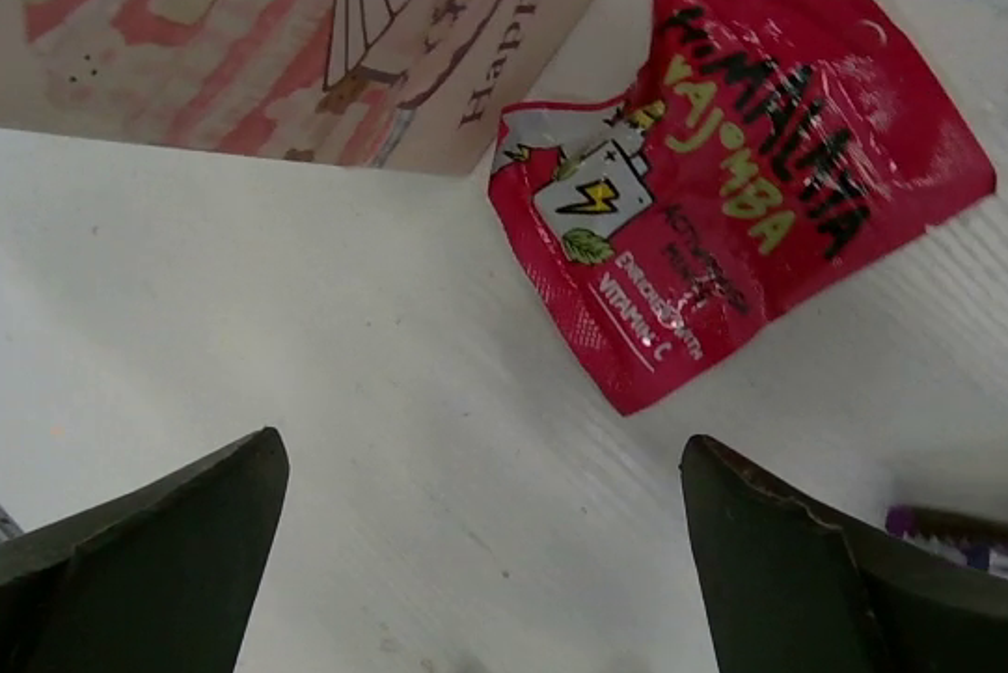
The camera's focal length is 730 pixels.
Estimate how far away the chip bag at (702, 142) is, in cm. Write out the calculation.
Physical size ≈ 9.7 cm
Edges: (518, 258), (892, 24)
Size in the image = sqrt((892 - 518)^2 + (258 - 24)^2) = 441 px
Distance = focal length * physical size / size in the image = 730 * 9.7 / 441 = 16.1 cm
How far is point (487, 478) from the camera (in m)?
0.223
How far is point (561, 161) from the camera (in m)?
0.180
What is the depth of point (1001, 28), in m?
0.157
